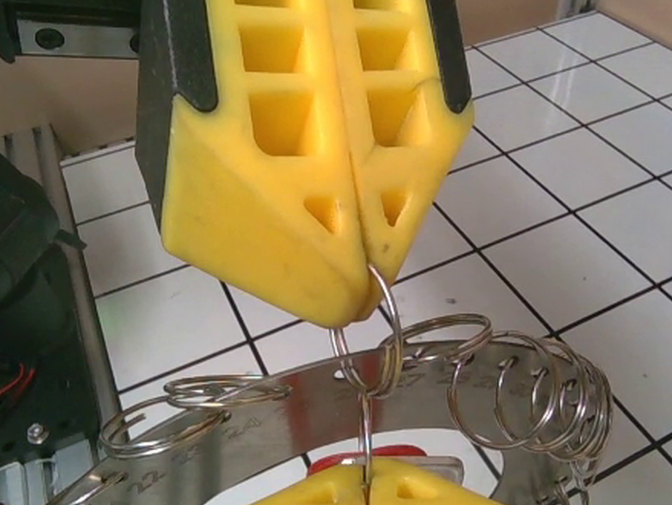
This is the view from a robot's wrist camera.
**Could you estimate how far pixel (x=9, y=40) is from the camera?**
133 millimetres.

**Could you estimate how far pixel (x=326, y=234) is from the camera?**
91 millimetres.

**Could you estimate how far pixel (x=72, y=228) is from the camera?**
549 millimetres.

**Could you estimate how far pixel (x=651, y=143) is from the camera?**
594 millimetres.

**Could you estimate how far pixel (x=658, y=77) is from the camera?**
682 millimetres.

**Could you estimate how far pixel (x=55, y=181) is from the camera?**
602 millimetres.

